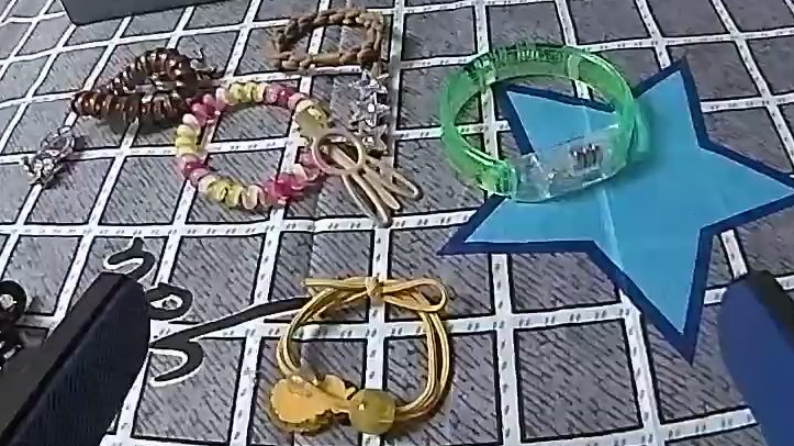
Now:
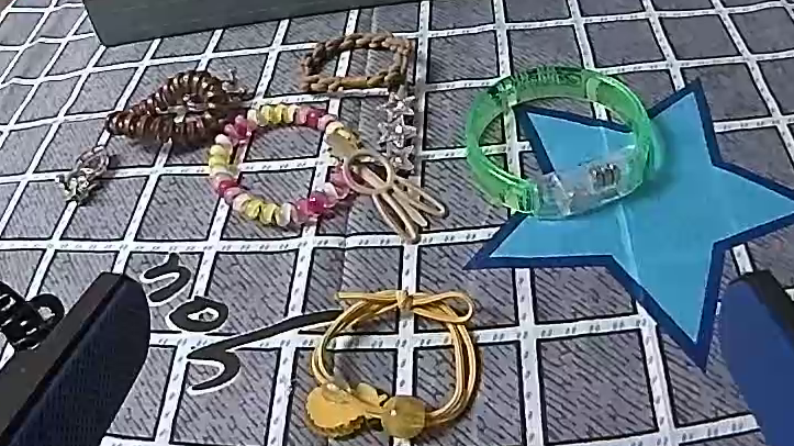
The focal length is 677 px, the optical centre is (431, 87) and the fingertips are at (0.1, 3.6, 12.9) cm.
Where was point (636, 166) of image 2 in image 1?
[620, 147]
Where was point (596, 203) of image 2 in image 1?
[577, 185]
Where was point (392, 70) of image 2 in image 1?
[365, 47]
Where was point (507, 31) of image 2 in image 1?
[486, 6]
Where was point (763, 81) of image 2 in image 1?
[752, 60]
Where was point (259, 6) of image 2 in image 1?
out of view
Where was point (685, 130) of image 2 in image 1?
[671, 110]
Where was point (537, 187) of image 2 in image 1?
[515, 168]
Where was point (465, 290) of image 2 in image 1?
[438, 277]
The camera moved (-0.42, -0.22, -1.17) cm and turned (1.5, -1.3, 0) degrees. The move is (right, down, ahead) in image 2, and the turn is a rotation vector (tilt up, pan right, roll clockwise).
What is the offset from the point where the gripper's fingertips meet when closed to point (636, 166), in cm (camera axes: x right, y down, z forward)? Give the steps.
Same point in image 1: (620, 147)
Lens distortion: small
With the camera's turn undone = (620, 147) rotated by (-1.5, 1.3, 0) degrees = (637, 165)
Shift in x = 637 - 636 = 1 px, too small to triangulate
Depth by eye: about 24.6 cm
Right of the camera: about 7.8 cm
Down from the camera: about 3.0 cm
From the fingertips = (right, down, depth) - fingertips = (7.8, 3.0, 24.6) - (0.1, 3.6, 12.9) = (7.7, -0.6, 11.7) cm
Would the fingertips close on that exact spot? no
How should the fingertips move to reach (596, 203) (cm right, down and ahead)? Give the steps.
Same point in image 1: (577, 185)
Lens distortion: small
With the camera's turn undone = (577, 185) rotated by (-1.5, 1.3, 0) degrees = (594, 204)
Shift in x = 594 - 596 = -2 px, too small to triangulate
Depth by eye: about 24.2 cm
Right of the camera: about 6.1 cm
Down from the camera: about 4.3 cm
From the fingertips = (right, down, depth) - fingertips = (6.1, 4.3, 24.2) - (0.1, 3.6, 12.9) = (6.0, 0.7, 11.3) cm
Would the fingertips close on that exact spot? no
